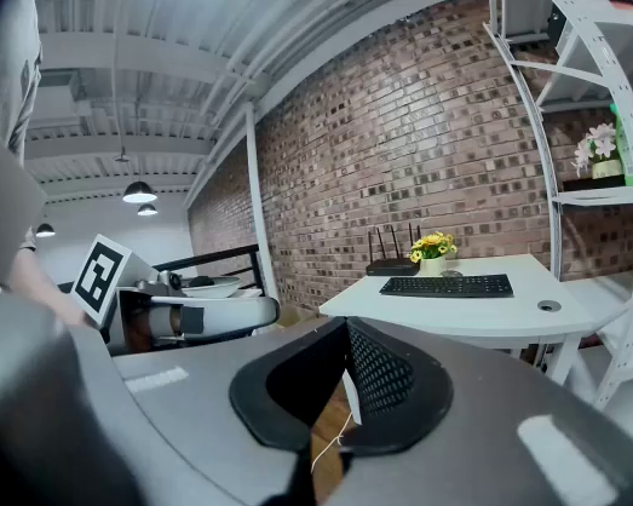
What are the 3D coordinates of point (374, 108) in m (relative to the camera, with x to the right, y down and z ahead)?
(0.336, -0.893, 0.880)

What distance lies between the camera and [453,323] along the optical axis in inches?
14.46

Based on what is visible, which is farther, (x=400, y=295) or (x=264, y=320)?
(x=400, y=295)

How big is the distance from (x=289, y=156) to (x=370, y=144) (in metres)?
0.819

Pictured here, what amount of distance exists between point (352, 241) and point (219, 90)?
2.184 m

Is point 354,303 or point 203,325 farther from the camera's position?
point 354,303

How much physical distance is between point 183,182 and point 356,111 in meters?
4.984

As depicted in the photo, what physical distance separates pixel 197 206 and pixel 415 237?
4.987 metres

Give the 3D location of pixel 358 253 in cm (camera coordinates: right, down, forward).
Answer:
(28.5, 0.7, 121.8)

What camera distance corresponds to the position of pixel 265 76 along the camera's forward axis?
152.5 cm

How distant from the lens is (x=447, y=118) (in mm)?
625

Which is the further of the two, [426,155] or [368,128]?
[368,128]

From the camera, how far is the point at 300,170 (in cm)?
144.6

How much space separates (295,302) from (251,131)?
1818 mm

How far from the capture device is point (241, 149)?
2.161 m

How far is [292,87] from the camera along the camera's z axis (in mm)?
1308

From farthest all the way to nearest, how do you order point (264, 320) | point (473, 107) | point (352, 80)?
point (352, 80), point (473, 107), point (264, 320)

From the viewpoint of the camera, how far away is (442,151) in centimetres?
69.9

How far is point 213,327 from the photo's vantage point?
5.08 inches

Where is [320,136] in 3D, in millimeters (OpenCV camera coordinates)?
(5, -885, 1227)

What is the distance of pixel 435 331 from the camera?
388 mm

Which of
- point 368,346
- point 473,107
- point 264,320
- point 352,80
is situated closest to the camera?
point 368,346

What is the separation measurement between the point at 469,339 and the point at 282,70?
2.633m
